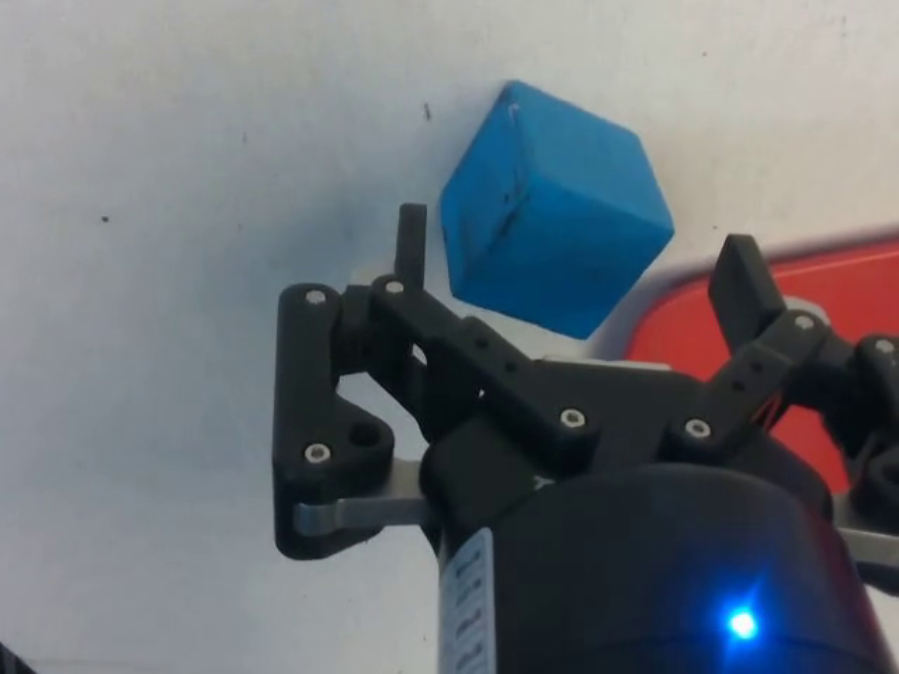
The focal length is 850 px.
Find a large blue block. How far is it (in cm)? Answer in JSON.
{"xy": [556, 218], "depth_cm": 23.1}
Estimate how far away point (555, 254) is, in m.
0.241
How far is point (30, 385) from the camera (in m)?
0.342
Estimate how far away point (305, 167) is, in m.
0.276
